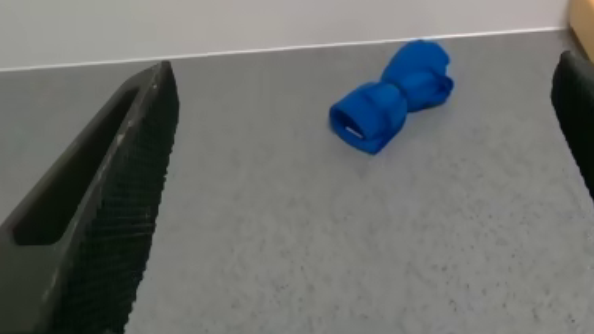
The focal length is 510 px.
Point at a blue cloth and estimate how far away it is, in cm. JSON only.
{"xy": [392, 98], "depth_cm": 58.5}
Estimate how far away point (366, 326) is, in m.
0.41
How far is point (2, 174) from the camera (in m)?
0.63
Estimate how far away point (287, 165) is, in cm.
57.8
